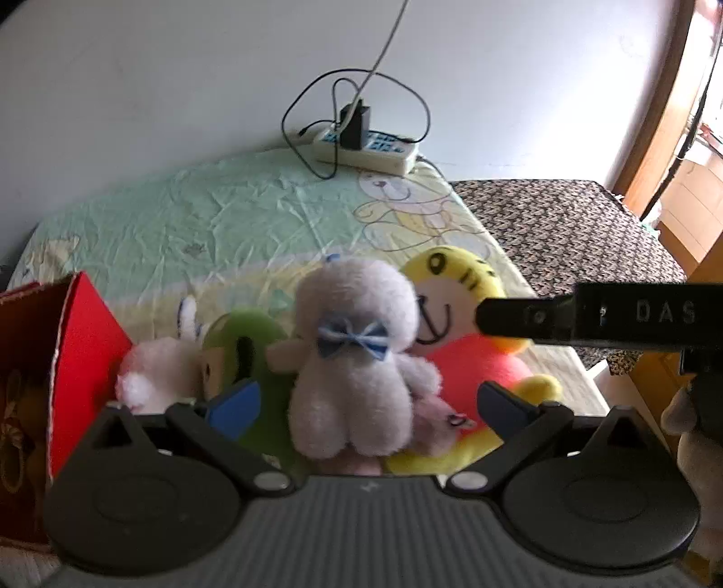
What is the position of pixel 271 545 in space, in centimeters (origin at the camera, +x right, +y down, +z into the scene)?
(-1.6, 3.9, 4.2)

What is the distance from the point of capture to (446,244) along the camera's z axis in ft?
1.33

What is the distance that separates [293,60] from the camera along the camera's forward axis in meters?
0.43

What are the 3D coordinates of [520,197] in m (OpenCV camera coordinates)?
(0.361, -0.249, 0.734)

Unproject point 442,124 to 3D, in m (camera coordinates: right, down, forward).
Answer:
(0.146, -0.368, 0.622)

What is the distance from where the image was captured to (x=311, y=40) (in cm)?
41.4

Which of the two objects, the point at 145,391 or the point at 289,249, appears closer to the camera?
the point at 145,391

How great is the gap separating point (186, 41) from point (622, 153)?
1.26 meters

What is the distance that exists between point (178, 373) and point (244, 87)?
46.7 cm

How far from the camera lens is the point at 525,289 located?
36.6 cm

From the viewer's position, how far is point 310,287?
0.19 m

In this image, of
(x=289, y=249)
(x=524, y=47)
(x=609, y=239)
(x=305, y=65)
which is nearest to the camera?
(x=289, y=249)

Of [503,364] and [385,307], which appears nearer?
[385,307]

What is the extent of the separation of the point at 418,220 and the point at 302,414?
32.5 cm

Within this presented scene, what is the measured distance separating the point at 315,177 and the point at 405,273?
29.6 cm

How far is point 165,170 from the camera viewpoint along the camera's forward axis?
1.587ft

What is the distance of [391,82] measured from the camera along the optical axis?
1.699 feet

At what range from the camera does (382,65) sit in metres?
0.49

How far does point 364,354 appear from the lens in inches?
7.12

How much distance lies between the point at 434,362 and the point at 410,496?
17.7 cm

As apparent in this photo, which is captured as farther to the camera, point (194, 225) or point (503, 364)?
point (194, 225)

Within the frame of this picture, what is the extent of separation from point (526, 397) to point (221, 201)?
44.9 cm

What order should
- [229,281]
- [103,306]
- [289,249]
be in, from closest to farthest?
[103,306] < [229,281] < [289,249]
